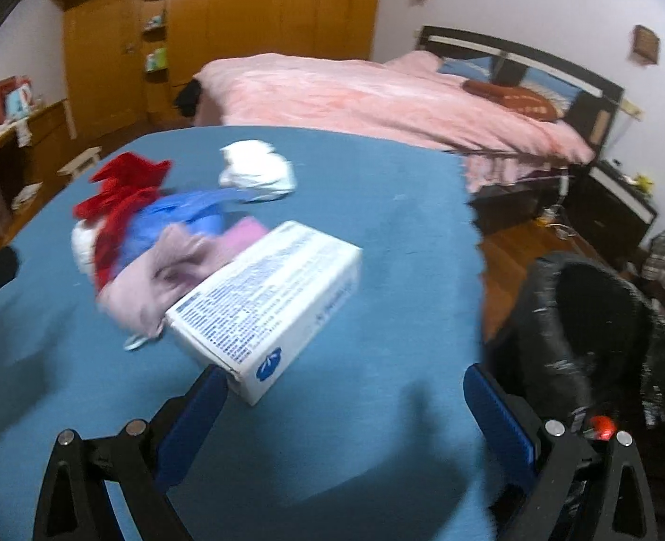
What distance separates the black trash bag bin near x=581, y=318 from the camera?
22.2 cm.
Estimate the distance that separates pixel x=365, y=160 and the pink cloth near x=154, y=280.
28.3 cm.
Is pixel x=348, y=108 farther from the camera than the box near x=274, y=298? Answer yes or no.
Yes.
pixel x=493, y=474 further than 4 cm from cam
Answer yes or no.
Yes.
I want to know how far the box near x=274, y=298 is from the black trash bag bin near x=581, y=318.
30.8 cm.
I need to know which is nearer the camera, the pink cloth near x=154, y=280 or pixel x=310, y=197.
The pink cloth near x=154, y=280.
